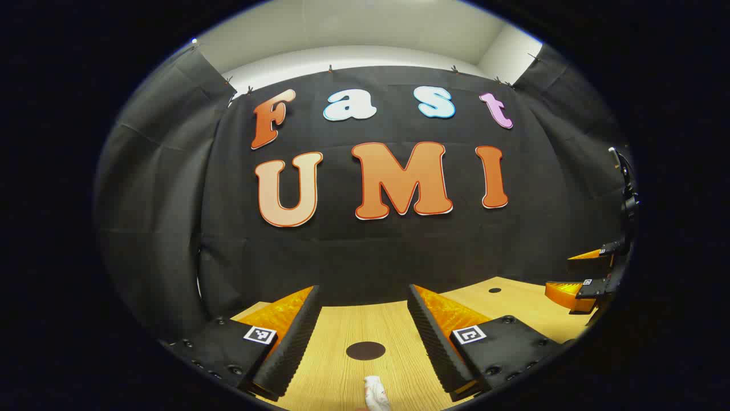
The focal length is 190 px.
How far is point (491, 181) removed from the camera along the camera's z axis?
0.717 metres

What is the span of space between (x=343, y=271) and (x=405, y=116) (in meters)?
0.826

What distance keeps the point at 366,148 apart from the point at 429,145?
0.279m

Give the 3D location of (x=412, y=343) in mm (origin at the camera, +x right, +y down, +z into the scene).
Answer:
(128, 408, 358)

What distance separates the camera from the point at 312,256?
714mm

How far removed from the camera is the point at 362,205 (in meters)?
0.711

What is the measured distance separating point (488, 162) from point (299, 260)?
3.328 feet

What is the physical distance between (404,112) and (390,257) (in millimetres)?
747

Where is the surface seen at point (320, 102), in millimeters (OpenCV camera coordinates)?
(-222, -613, 744)

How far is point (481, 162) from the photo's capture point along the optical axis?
28.44 inches

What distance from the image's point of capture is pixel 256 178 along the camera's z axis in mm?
735

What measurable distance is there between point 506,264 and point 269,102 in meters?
1.644

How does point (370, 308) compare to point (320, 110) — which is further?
point (320, 110)

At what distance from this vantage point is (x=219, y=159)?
647mm

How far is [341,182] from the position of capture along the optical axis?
2.375ft

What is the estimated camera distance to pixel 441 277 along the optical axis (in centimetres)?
71.4

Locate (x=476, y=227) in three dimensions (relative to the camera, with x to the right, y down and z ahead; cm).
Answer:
(50.3, 8.5, 71.6)

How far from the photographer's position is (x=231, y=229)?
673 mm

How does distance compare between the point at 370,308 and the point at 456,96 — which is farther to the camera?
the point at 456,96

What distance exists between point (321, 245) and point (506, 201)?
2.998 feet
